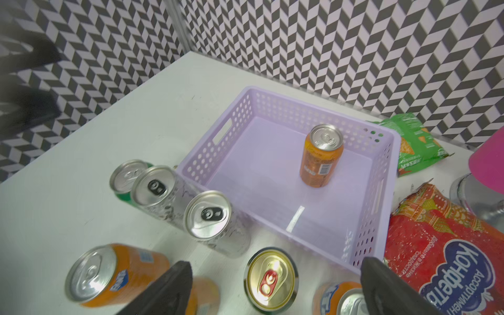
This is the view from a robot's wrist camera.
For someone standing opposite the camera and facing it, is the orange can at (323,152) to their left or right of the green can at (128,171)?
Left
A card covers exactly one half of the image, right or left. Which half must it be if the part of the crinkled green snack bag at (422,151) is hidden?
Right
